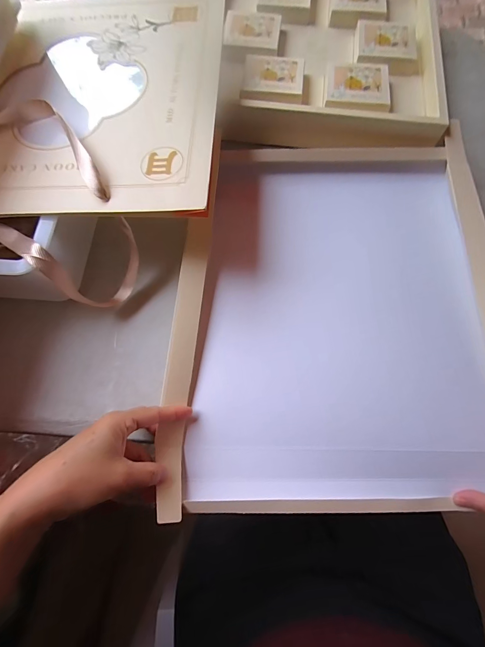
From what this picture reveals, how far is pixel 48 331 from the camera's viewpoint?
0.37 m

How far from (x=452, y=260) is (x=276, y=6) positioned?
49.6 centimetres

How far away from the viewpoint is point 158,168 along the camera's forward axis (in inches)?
12.38

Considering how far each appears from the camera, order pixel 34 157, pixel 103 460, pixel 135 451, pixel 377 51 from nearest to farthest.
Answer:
pixel 103 460, pixel 135 451, pixel 34 157, pixel 377 51

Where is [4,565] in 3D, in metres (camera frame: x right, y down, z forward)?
(-0.158, 0.160, 0.206)

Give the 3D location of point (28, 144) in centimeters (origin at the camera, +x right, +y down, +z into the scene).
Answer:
(-23.6, -19.7, 34.1)

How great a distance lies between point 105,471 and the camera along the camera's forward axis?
23.5cm

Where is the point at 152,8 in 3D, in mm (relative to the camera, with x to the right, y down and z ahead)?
(-117, -411, 406)

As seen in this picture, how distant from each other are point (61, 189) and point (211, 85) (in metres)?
0.20

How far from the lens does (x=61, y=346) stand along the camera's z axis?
1.198ft

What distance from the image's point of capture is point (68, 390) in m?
0.34

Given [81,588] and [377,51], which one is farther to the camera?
[81,588]

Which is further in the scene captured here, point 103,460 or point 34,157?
point 34,157

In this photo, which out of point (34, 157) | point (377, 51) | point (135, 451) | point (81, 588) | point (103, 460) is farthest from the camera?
point (81, 588)

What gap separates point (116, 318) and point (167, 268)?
0.286 feet

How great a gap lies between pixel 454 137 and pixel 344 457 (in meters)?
0.44

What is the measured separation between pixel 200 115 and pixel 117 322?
0.818 feet

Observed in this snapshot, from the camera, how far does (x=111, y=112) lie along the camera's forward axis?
351mm

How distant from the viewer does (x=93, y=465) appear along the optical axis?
232mm

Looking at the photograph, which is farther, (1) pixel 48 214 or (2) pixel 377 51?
(2) pixel 377 51

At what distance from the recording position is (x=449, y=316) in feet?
1.21

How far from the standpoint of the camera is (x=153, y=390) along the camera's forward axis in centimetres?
34.6

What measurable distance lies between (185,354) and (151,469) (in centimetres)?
11.7
